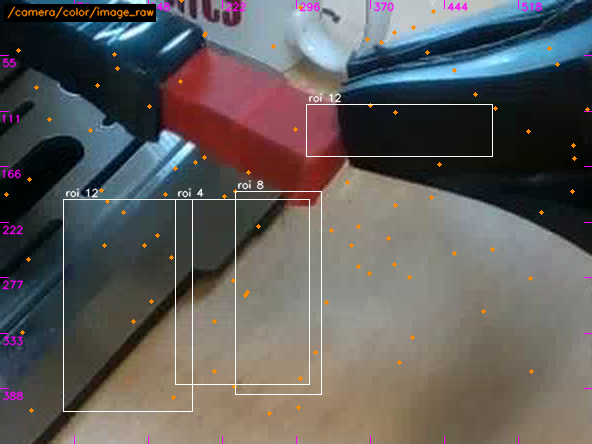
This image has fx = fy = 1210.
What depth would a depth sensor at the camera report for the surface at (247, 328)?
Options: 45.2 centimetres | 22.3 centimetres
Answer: 45.2 centimetres
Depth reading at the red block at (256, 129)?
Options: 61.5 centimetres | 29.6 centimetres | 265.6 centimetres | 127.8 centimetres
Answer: 29.6 centimetres
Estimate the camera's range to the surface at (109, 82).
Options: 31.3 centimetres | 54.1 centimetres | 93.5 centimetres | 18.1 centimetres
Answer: 31.3 centimetres
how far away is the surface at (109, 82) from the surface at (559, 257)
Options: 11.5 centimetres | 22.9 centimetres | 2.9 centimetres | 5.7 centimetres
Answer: 22.9 centimetres
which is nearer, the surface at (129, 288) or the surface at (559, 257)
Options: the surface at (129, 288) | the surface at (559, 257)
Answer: the surface at (129, 288)
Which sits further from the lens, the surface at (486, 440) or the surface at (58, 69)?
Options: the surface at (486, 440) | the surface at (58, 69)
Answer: the surface at (486, 440)
